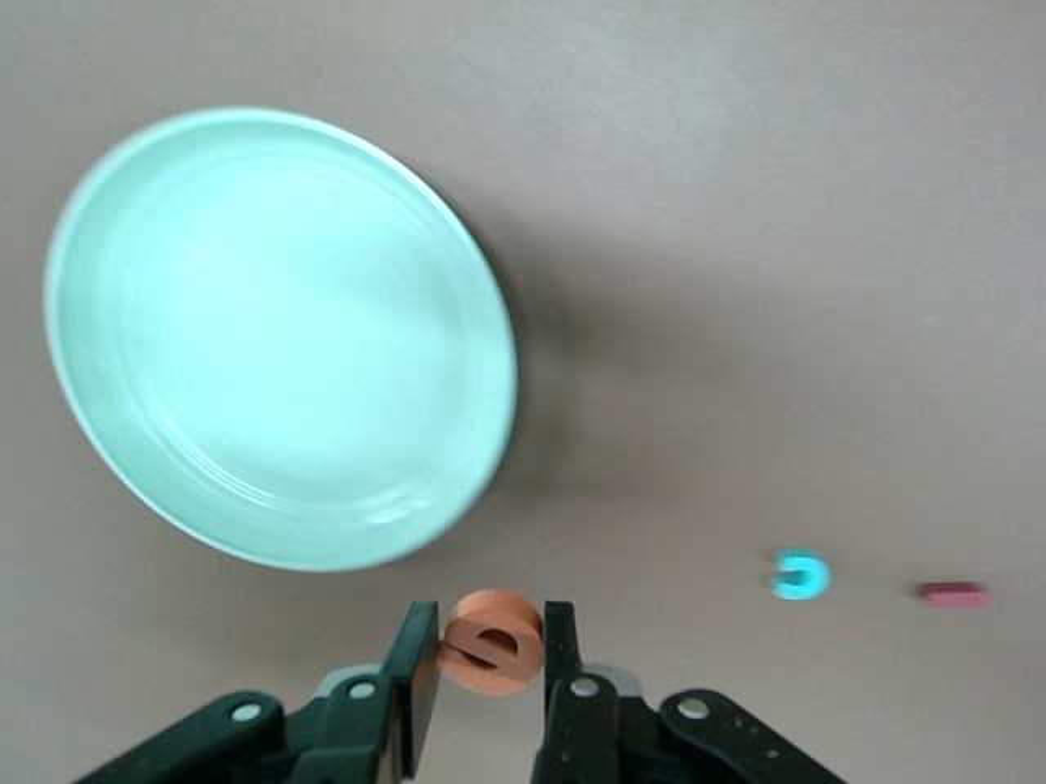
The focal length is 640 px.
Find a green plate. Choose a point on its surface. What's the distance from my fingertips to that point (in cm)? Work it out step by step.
Where the fingertips would meet: at (488, 638), depth ≈ 16.4 cm
Green plate: at (281, 330), depth ≈ 27.8 cm
Forward = object depth - fingertip depth = 27.8 - 16.4 = 11.4 cm
Right of the fingertips ≈ -9.8 cm
Down from the fingertips ≈ -9.2 cm
Straight-line distance = √(forward² + right² + down²) = √(11.4² + (-9.8)² + (-9.2)²) = 17.6 cm
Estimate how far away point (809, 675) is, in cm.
32.5
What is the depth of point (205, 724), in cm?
10.5
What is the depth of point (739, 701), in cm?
33.4
